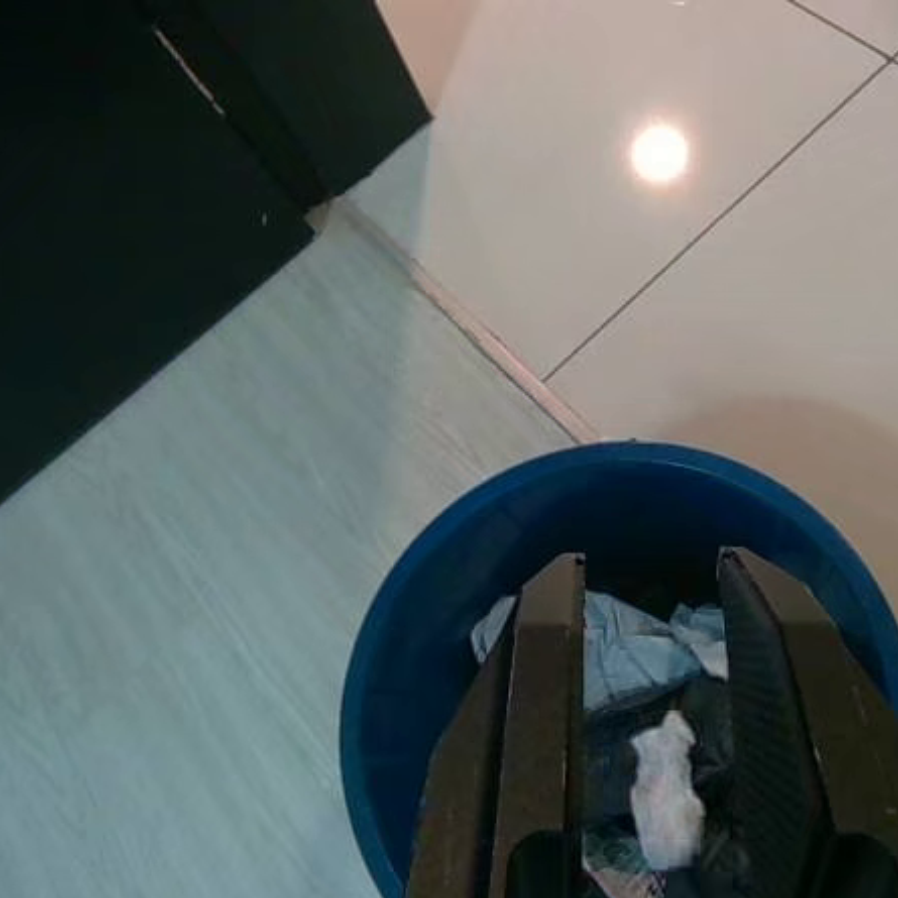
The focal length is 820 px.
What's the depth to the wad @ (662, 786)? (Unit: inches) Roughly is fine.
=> Maybe 17 inches.
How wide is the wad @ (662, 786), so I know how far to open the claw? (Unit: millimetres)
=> 35 millimetres wide.
